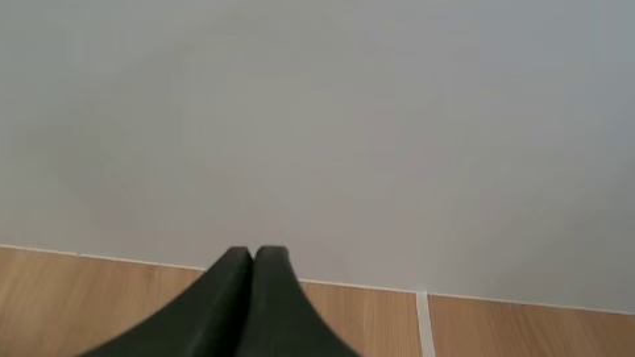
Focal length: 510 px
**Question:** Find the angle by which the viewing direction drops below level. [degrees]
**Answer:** 42 deg

